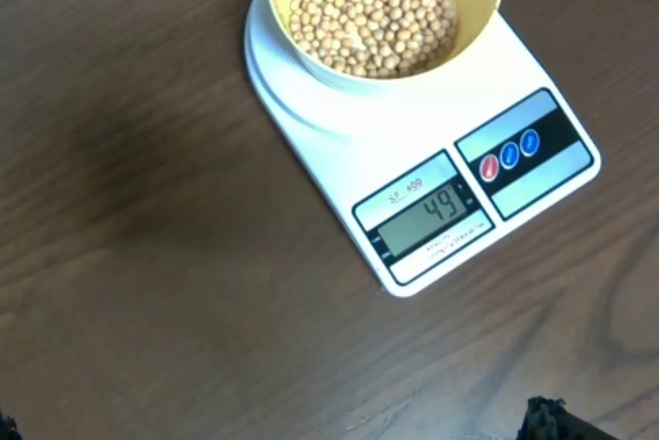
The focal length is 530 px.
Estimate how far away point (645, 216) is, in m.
0.32
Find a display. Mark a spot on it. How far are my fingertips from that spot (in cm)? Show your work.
Where the fingertips would meet: at (265, 439), depth ≈ 9.5 cm
Display: at (439, 208), depth ≈ 31.2 cm
Ahead = object depth − fingertip depth = 31.2 − 9.5 = 21.7 cm
Right of the fingertips ≈ 10.0 cm
Down from the fingertips ≈ -5.9 cm
Total distance = √(ahead² + right² + down²) = √(21.7² + 10.0² + (-5.9)²) = 24.6 cm
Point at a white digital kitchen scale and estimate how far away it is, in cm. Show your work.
Position in the image: (439, 162)
Edges: (302, 163), (508, 27)
Apparent size = √((508 − 302)² + (163 − 27)²) = 247 px
Physical size ≈ 15.2 cm
Distance = focal length × physical size ÷ apparent size = 530 × 15.2 ÷ 247 = 32.6 cm
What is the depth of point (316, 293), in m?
0.32
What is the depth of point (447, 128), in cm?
31.5
